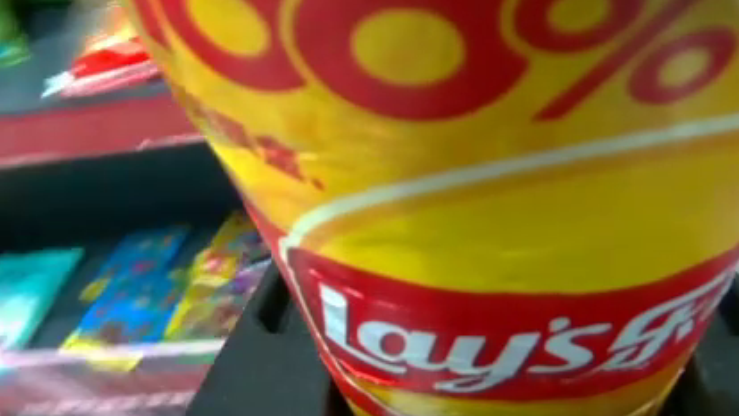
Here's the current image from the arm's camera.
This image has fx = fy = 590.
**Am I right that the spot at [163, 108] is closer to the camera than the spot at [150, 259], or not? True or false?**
True.

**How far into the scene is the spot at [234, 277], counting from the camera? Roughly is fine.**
84 centimeters.

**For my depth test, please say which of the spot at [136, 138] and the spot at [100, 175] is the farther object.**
The spot at [100, 175].

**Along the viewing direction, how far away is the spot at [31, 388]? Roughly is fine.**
62 centimeters.

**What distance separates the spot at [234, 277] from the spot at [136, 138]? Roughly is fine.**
39 centimeters.

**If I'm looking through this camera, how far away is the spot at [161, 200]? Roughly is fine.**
96 centimeters.

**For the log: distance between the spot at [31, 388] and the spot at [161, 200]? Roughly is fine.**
39 centimeters.

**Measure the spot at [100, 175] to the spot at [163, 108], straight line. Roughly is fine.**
52 centimeters.

